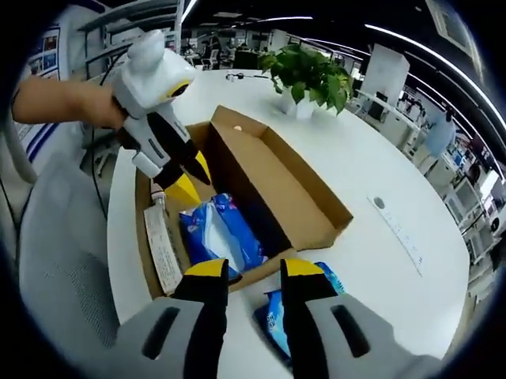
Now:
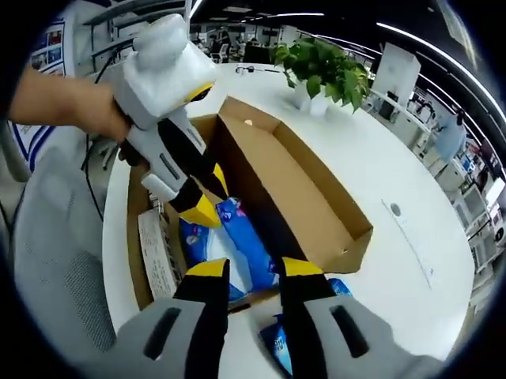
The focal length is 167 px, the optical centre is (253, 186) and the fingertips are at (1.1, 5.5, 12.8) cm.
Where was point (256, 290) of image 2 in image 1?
[248, 269]
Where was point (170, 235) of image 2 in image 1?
[171, 229]
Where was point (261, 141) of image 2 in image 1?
[249, 145]
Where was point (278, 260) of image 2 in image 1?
[266, 245]
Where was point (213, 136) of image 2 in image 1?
[206, 141]
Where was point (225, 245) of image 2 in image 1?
[220, 232]
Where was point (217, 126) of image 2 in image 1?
[209, 133]
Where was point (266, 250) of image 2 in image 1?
[254, 236]
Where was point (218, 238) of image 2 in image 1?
[214, 225]
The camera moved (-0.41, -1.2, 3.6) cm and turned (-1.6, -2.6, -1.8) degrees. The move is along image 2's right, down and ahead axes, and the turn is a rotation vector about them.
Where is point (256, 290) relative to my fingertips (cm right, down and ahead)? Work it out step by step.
In image 1: (248, 269)
Lens distortion: too large to triangulate
Estimated depth ≈ 14.2 cm
Right of the camera ≈ 0.3 cm
Down from the camera ≈ 10.3 cm
From the fingertips = (right, down, depth) - fingertips = (0.3, 10.3, 14.2) - (1.1, 5.5, 12.8) = (-0.8, 4.8, 1.4) cm
Between the fingers? no
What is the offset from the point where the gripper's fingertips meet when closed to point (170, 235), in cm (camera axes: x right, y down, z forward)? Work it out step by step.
In image 1: (171, 229)
Lens distortion: too large to triangulate
Estimated depth ≈ 20.6 cm
Right of the camera ≈ -11.7 cm
Down from the camera ≈ 6.9 cm
From the fingertips = (right, down, depth) - fingertips = (-11.7, 6.9, 20.6) - (1.1, 5.5, 12.8) = (-12.8, 1.4, 7.8) cm
Between the fingers? no
